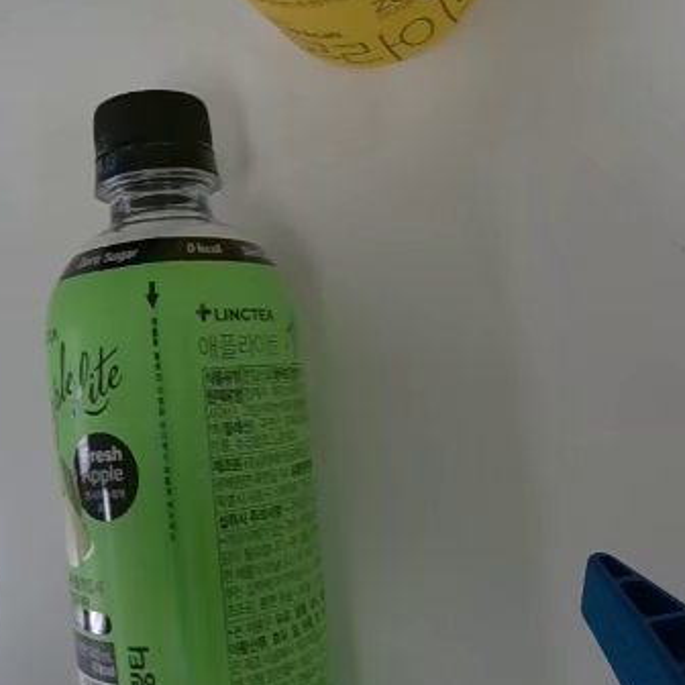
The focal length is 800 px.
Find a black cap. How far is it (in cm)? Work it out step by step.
Location: (139, 129)
Edge pixels: (94, 141), (210, 129)
Size in the image = sqrt((210 - 94)^2 + (141 - 129)^2) = 117 px
Actual size: about 2.9 cm
Distance from the camera = focal length * actual size / size in the image = 800 * 2.9 / 117 = 19.8 cm
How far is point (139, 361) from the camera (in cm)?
17.5
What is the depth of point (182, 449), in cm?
17.4
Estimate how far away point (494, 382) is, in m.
0.208
